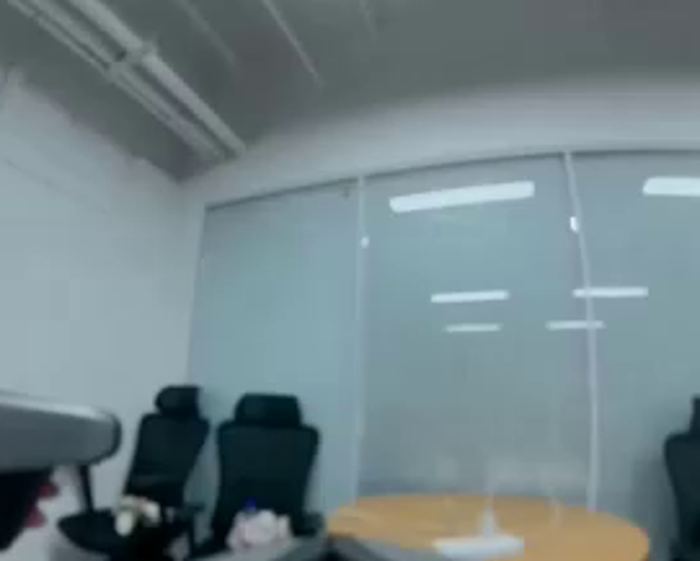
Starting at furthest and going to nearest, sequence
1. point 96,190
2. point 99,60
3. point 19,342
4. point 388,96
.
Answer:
1. point 388,96
2. point 96,190
3. point 99,60
4. point 19,342

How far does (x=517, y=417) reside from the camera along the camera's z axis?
1525 mm

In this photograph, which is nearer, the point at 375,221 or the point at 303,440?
the point at 303,440

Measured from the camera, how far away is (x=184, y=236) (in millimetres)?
2495

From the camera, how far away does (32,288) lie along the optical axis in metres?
1.52

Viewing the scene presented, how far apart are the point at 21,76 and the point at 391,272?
7.062ft

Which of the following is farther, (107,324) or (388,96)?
(388,96)

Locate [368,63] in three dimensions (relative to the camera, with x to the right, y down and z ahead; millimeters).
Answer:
(124, -1404, 2429)

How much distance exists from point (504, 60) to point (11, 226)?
2.70m

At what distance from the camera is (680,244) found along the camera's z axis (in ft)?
4.90

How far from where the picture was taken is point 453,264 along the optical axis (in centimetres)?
183.4

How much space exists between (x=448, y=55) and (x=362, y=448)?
2277 millimetres

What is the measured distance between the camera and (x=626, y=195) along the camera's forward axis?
164.5 cm

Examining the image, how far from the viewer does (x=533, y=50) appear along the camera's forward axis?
6.790ft

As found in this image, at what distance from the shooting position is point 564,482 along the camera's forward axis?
1371 mm

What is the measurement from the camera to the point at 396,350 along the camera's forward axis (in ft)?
5.91

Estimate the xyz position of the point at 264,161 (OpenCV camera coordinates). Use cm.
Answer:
(-53.1, -76.4, 244.3)

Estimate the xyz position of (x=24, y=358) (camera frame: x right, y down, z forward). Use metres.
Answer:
(-1.486, 0.299, 1.422)

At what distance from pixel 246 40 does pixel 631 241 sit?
2.87 meters

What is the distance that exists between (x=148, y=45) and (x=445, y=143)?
5.078ft

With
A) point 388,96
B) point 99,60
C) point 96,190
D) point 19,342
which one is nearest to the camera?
point 19,342

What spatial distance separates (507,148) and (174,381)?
7.328 feet

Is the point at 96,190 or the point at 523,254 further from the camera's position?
the point at 96,190
